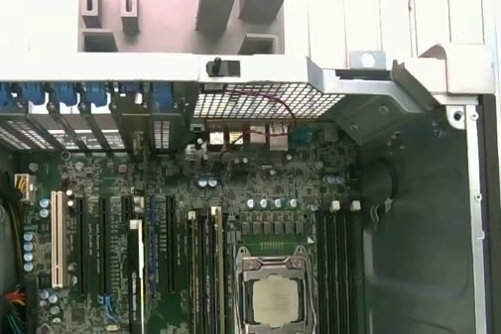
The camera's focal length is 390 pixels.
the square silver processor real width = 4 centimeters
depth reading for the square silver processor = 37 centimeters
